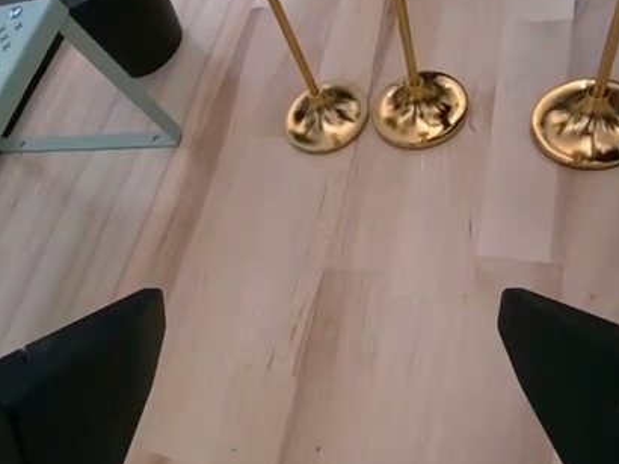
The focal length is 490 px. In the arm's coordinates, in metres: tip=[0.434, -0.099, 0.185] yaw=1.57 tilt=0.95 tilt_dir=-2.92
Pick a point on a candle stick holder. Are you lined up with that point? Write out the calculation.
Candle stick holder: at (595, 112)
Where the gripper would land if it went straight down: (415, 445)
Offset right in the image ≈ 0.133 m
Offset up in the image ≈ 0.174 m
Image right, in the arm's axes = (cos(yaw), sin(yaw)) = (cos(1.57), sin(1.57)) = (0.001, 1.000)
Image up, in the arm's axes = (-sin(yaw), cos(yaw)) = (-1.000, 0.001)
Move = offset right × image right + offset up × image up = 0.133 × (0.001, 1.000) + 0.174 × (-1.000, 0.001) = (-0.174, 0.133) m
New position = tip + move = (0.434, -0.099) + (-0.174, 0.133) = (0.260, 0.034) m
Length of the move = √((-0.174)² + 0.133²) = 0.219 m
Lined up (within 0.02 m)? 0.219 ≥ 0.02, so no
